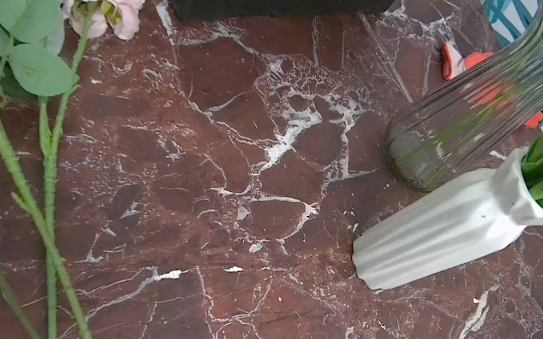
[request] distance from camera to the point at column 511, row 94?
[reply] 0.356 m
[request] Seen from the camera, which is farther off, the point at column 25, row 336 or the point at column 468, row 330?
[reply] The point at column 468, row 330
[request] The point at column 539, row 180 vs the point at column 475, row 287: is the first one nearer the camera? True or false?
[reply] True
